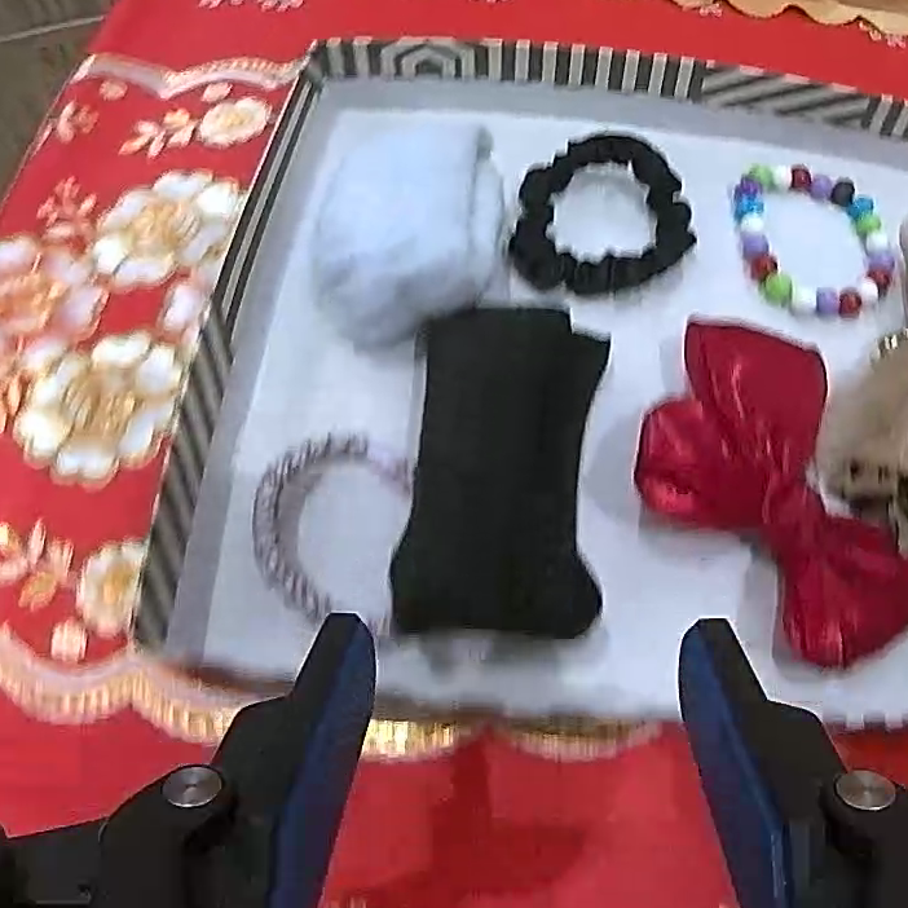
If this photo were flipped top-to-bottom, would the red bow at pixel column 723, row 459 appear to the right or left of the white puff at pixel column 406, row 243? Answer: Right.
Shove the red bow at pixel column 723, row 459 away from the thin hairband at pixel column 342, row 448: does it go left or right in this picture? Answer: Right.
If the picture loses rows of pixels from its top, does the white puff at pixel column 406, row 243 outlast the red bow at pixel column 723, row 459? Answer: No.
